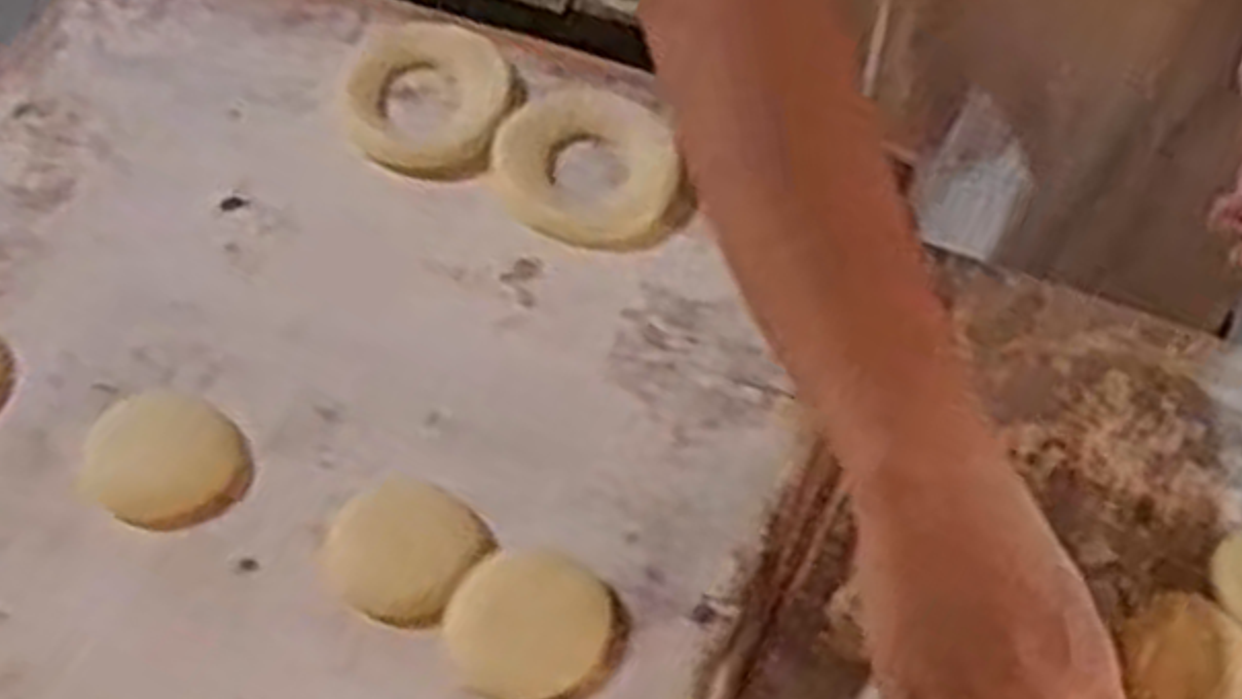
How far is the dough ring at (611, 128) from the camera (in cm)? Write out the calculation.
Endpoints: (489, 167), (682, 167)
Actual size ≈ 8.9 cm
Size in the image = 682 - 489 = 193 px
Focal length ≈ 1520 px
Distance = focal length × actual size / size in the image = 1520 × 8.9 / 193 = 70.1 cm
